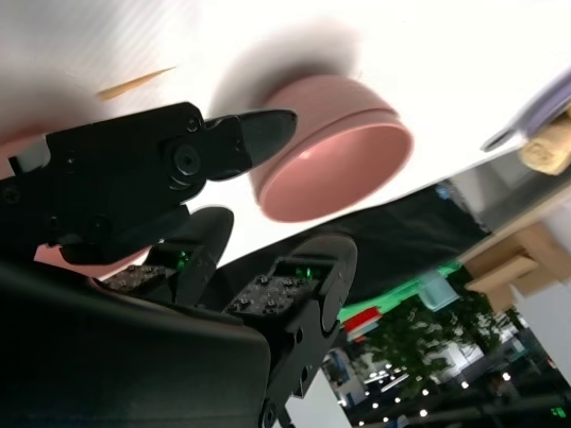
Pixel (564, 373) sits 2186mm from the camera.
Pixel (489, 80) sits 465mm from the camera.
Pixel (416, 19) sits 301mm from the camera.
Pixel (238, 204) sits 419mm from the camera.
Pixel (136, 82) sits 222mm from the camera.
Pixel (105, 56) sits 198mm from the camera.
